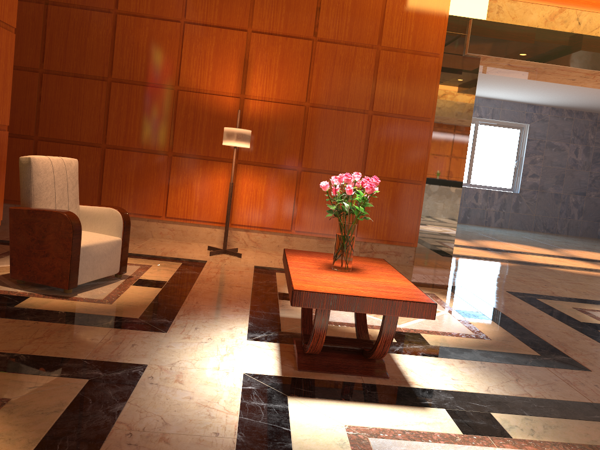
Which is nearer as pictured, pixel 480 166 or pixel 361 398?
pixel 361 398

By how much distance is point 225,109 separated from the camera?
6.36 m

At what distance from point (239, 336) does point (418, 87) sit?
433cm

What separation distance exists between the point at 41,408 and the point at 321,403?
4.08 ft

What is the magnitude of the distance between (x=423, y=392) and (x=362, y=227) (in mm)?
3876

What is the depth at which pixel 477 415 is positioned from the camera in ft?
8.52

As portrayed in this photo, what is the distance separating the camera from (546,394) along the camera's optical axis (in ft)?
9.75

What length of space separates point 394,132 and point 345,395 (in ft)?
14.5

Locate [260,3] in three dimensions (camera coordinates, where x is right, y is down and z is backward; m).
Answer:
(-0.48, -2.42, -6.28)

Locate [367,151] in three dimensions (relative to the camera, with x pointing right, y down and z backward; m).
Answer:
(0.85, -0.66, -6.54)

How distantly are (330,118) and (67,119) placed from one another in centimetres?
318

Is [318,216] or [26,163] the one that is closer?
[26,163]

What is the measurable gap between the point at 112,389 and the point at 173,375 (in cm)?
32

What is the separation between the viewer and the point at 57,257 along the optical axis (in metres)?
3.75

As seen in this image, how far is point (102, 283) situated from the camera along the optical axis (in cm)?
418

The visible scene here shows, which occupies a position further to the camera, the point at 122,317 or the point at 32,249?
the point at 32,249

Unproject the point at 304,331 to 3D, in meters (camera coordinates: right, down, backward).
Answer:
(0.03, 0.80, -3.26)

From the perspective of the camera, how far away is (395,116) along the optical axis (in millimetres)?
6528

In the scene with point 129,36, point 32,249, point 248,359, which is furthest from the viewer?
point 129,36

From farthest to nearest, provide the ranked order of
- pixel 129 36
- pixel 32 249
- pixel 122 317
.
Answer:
pixel 129 36 → pixel 32 249 → pixel 122 317

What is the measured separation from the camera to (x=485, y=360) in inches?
134

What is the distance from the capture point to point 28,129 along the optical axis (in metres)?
6.22

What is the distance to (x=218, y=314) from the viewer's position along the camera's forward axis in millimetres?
3732
